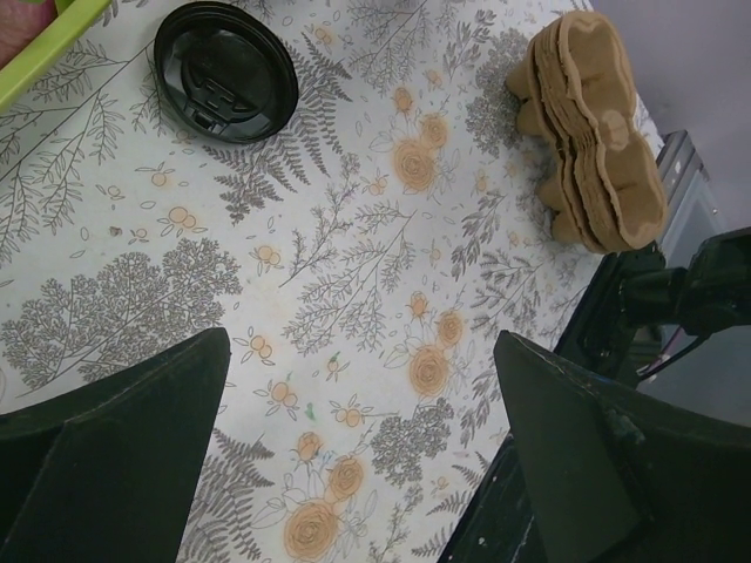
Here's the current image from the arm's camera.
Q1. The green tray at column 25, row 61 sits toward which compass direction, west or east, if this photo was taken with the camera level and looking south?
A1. east

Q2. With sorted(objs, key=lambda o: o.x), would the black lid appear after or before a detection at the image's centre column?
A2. before

